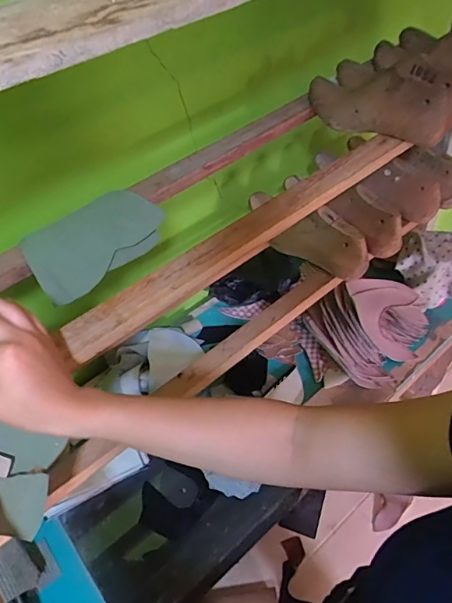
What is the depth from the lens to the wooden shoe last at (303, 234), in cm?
76.4
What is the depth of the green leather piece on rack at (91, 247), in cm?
56.9
